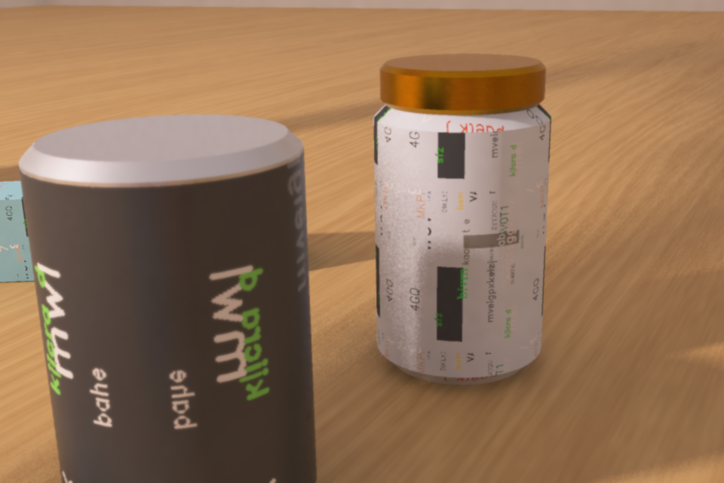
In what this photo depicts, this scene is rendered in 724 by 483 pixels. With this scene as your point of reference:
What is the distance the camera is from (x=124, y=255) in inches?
8.29

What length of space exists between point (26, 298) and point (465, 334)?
228 mm

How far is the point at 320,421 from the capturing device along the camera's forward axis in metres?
0.31

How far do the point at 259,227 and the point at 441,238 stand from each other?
0.11 meters

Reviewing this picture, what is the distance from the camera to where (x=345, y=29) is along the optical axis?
2038mm

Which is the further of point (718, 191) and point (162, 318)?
point (718, 191)

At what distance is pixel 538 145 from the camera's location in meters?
0.32

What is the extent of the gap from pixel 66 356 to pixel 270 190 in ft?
0.22

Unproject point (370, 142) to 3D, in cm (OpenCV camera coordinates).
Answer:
(0.8, -8.7, 78.8)

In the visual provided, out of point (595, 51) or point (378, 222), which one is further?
point (595, 51)

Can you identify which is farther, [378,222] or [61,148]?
[378,222]

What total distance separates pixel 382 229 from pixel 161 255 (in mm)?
135

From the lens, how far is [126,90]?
3.745ft

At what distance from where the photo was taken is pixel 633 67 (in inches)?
49.75

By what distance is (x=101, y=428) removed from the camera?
227 millimetres

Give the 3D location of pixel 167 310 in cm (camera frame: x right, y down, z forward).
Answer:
(-4.7, 1.6, 21.5)

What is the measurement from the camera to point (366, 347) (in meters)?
0.37
